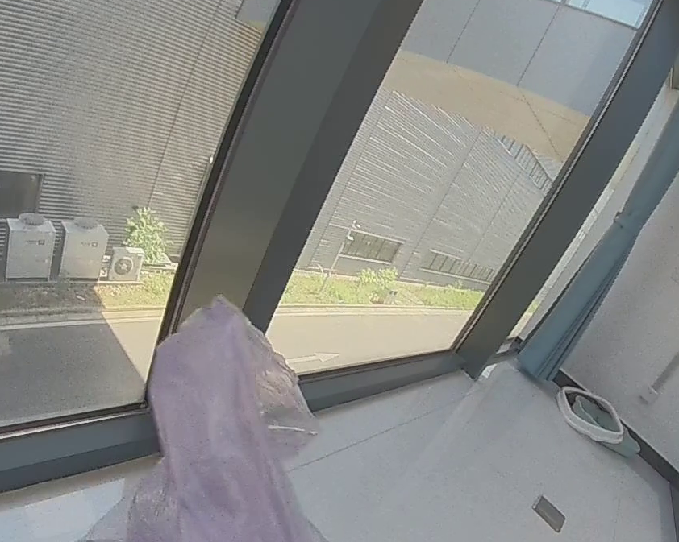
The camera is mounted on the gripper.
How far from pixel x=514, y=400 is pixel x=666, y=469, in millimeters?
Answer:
Approx. 1282 millimeters
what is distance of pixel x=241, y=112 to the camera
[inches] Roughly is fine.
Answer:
Approx. 24 inches
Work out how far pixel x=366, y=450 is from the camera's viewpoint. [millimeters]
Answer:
Approx. 1004 millimeters
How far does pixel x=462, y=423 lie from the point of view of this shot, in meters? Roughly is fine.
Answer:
Approx. 1.39 meters
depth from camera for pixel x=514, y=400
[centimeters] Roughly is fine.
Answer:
Approx. 185 centimeters
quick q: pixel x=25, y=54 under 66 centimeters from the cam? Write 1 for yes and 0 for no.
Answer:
1
